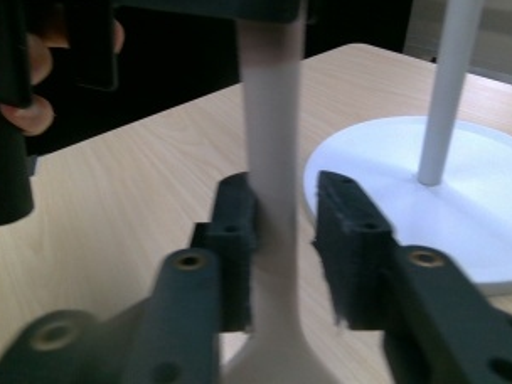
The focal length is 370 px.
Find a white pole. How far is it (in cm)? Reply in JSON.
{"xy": [464, 9], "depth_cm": 21.6}
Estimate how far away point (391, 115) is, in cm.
41.6
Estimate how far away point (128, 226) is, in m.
0.32
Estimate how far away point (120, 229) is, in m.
0.32
